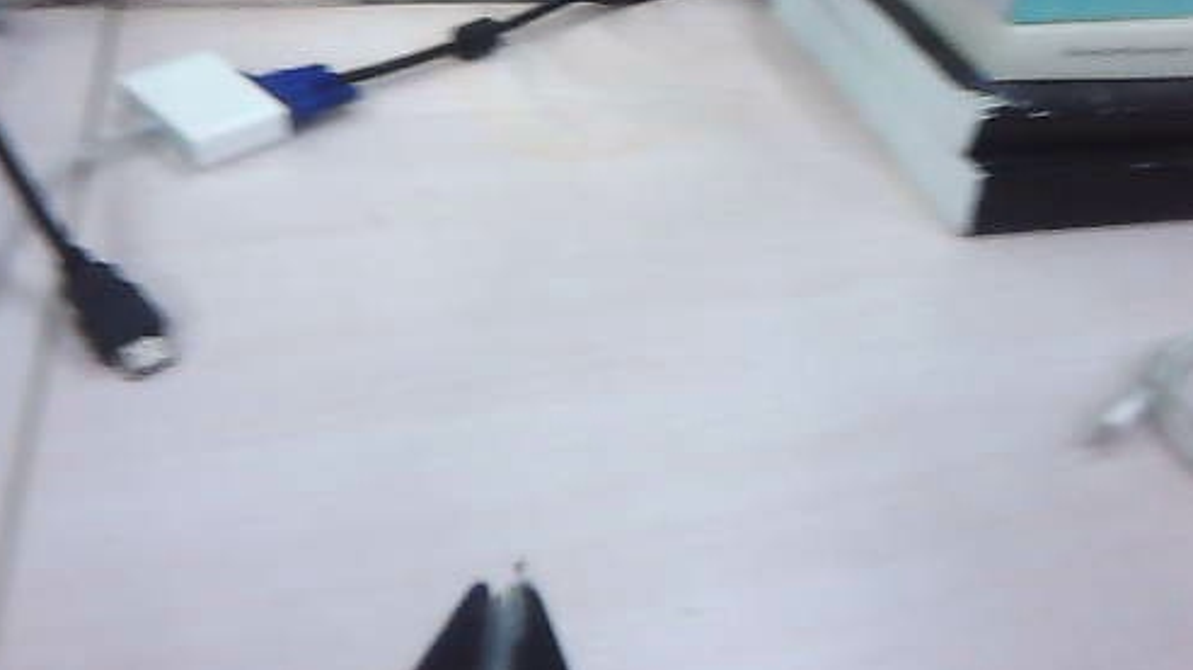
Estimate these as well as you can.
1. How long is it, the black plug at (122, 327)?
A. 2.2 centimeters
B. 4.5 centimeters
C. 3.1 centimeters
B. 4.5 centimeters
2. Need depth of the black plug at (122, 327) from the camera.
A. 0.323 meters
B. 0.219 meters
A. 0.323 meters
